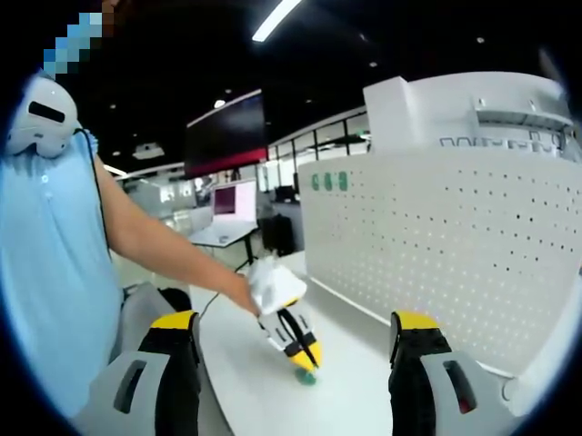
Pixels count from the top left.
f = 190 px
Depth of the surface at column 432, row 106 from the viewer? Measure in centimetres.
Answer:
176 centimetres.
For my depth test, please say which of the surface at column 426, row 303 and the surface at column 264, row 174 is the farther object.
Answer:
The surface at column 264, row 174.
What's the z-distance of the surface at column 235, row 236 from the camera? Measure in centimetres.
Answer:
83 centimetres.
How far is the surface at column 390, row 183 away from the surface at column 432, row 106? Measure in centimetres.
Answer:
271 centimetres.
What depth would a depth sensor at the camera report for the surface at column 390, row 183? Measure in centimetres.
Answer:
31 centimetres.
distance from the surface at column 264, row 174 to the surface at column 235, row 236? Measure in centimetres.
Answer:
451 centimetres.
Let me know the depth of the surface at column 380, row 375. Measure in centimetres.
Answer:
23 centimetres.
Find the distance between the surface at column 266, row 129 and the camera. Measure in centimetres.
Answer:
74 centimetres.
